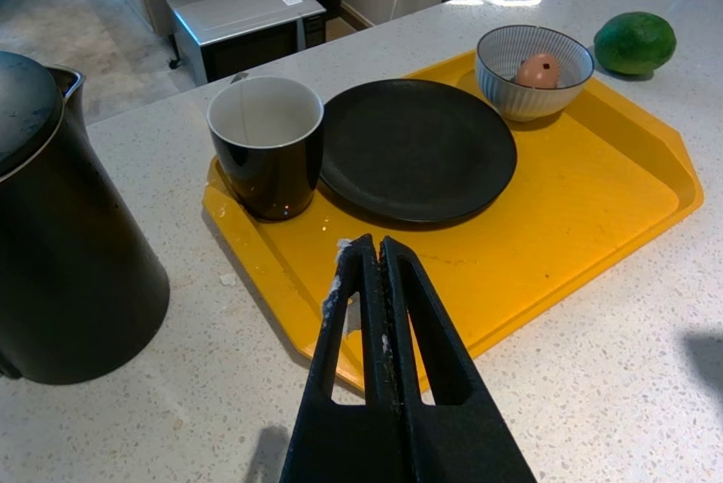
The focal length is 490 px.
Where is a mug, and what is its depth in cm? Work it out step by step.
Position in the image: (265, 112)
Edges: (263, 219), (266, 76)
Apparent size = √((266 - 263)² + (219 - 76)²) = 143 px
Physical size ≈ 11.8 cm
Depth = focal length · physical size / apparent size = 490 · 11.8 / 143 = 40.4 cm
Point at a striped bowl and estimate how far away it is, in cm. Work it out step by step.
Position in the image: (513, 42)
Edges: (478, 83), (590, 53)
Apparent size = √((590 - 478)² + (83 - 53)²) = 116 px
Physical size ≈ 12.2 cm
Depth = focal length · physical size / apparent size = 490 · 12.2 / 116 = 51.5 cm
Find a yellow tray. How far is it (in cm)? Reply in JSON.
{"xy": [603, 188], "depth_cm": 47.2}
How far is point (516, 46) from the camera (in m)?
0.525
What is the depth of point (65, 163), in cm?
25.4
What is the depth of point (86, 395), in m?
0.350
